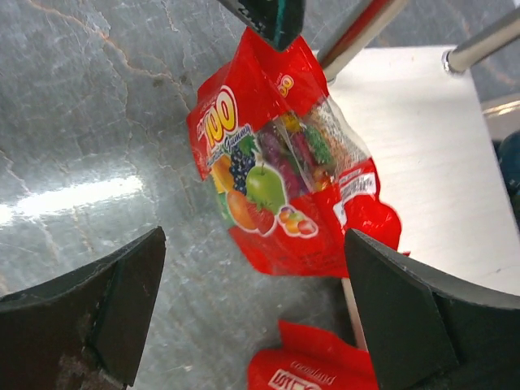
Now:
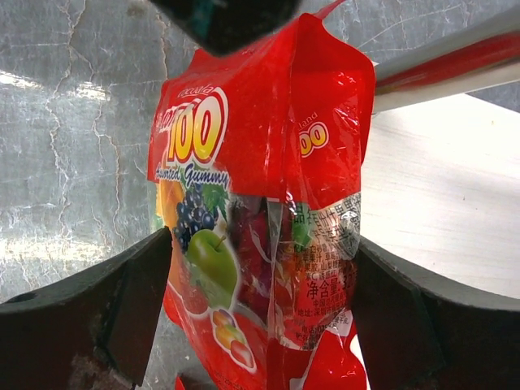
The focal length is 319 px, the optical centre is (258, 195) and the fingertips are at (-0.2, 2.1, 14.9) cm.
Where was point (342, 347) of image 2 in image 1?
[374, 200]
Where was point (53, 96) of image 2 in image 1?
[127, 152]
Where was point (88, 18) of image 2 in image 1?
[131, 97]
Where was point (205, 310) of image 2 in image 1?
[273, 220]
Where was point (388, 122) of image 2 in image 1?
[344, 81]
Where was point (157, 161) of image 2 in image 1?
[204, 157]
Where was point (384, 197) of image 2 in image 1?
[365, 129]
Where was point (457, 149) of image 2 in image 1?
[396, 83]
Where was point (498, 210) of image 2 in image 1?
[445, 111]
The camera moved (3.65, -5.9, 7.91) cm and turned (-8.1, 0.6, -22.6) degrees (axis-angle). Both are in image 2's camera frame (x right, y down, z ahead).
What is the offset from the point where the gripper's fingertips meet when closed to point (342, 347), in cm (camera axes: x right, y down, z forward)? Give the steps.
In image 1: (374, 200)
Lens distortion: small
Corrected for the turn = (374, 200) rotated by (8.1, -0.6, 22.6) degrees = (368, 199)
Shift in y = 199 - 347 = -148 px
Pixels from centre = 199 - 195 = 4 px
Depth = (focal length · move down - pixels from centre · move ahead) / shift = (319 · (-5.9) - 4 · 7.91) / (-148) = (-1882.1 - 31.64) / (-148) = -1913.74 / (-148) = 12.9 cm
Right of the camera = (x - centre x) · depth / focal length = (342 - 258) · 12.9 / 319 = 3.4 cm
Down from the camera = (y - centre y) · depth / focal length = (347 - 195) · 12.9 / 319 = 6.1 cm
From the fingertips = (right, down, depth) - fingertips = (3.4, 6.1, 12.9) - (-0.2, 2.1, 14.9) = (3.6, 4.0, -2.0) cm
Between the fingers? maybe
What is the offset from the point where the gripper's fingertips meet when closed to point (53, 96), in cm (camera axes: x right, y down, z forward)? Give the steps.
In image 1: (127, 152)
Lens distortion: small
Corrected for the turn = (127, 152) rotated by (8.1, -0.6, 22.6) degrees = (155, 55)
Shift in x = 155 - 53 = 102 px
Pixels from centre = 155 - 258 = -103 px
Depth = (focal length · move right - pixels from centre · move ahead) / shift = (319 · 3.65 - (-103) · 7.91) / 102 = (1164.35 - (-814.73)) / 102 = 1979.08 / 102 = 19.4 cm
Right of the camera ≈ -12.7 cm
Down from the camera ≈ -6.1 cm
From the fingertips = (right, down, depth) - fingertips = (-12.7, -6.1, 19.4) - (-0.2, 2.1, 14.9) = (-12.5, -8.2, 4.5) cm
Between the fingers? no
